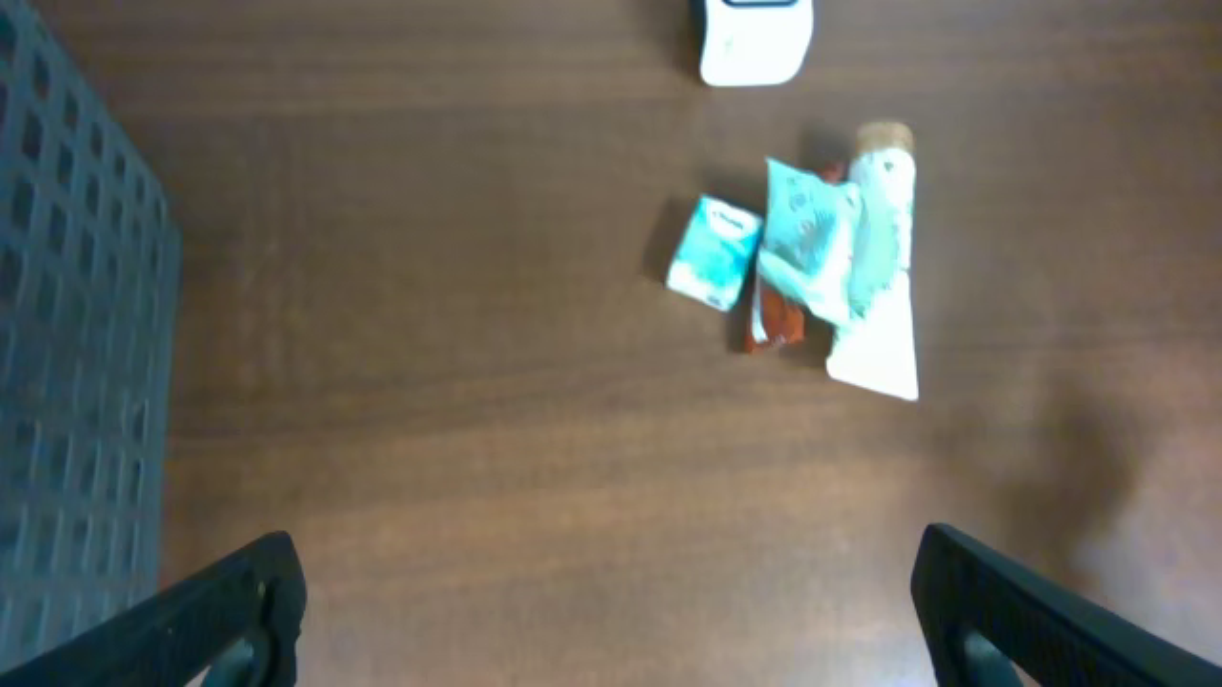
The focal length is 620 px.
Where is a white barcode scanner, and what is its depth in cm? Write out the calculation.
Location: (757, 31)
Edges: (703, 42), (808, 42)
Size in pixels = 808 - 703 = 105 px
True size: about 9.1 cm
Distance from the camera = focal length * true size / size in pixels = 620 * 9.1 / 105 = 53.7 cm
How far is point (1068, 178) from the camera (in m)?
0.55
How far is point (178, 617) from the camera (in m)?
0.07
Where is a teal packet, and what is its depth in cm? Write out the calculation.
Location: (804, 266)
Edges: (763, 237), (853, 247)
Size in pixels = sqrt((853 - 763)^2 + (247 - 237)^2) = 91 px
True size: about 6.4 cm
Distance from the camera = focal length * true size / size in pixels = 620 * 6.4 / 91 = 43.6 cm
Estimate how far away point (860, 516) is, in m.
0.43
